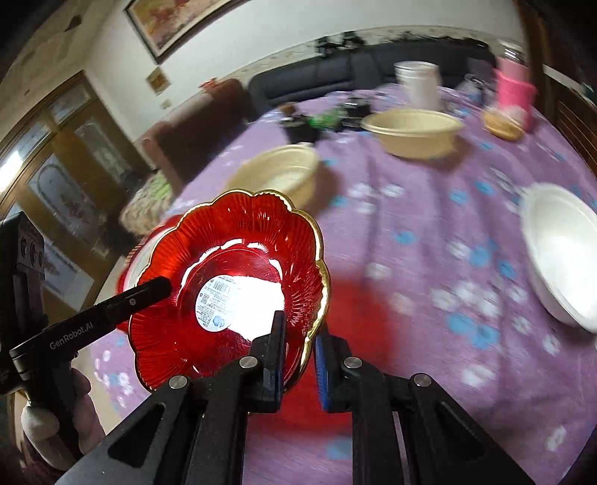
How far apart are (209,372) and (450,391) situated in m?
0.175

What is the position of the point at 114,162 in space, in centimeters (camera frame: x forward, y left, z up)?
(221.8, 246.9, 130.3)

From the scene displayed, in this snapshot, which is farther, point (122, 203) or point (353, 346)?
point (122, 203)

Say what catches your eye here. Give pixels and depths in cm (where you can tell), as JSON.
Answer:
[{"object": "purple flowered cloth", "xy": [410, 231], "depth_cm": 21.3}, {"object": "white jar", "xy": [418, 86], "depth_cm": 30.4}, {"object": "pink cup", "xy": [515, 90]}, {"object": "small dish", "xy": [502, 125]}]

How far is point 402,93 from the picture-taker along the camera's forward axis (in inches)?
13.91

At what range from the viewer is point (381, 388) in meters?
0.061

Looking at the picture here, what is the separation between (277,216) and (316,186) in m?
0.181

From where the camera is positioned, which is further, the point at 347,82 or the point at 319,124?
the point at 347,82

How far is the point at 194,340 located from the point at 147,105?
306.9cm

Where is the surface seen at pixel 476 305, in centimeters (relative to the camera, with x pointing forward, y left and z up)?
(14.5, -15.2, -4.0)

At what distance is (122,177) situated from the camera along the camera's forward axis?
2368 mm

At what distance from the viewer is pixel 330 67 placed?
3.413 feet

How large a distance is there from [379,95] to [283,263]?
1.342 feet

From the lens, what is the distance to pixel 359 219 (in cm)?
24.9

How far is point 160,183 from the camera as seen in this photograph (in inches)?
73.73

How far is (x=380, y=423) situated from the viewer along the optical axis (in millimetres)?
47

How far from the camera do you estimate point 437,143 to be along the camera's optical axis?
0.229 meters

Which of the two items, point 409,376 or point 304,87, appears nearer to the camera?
point 409,376
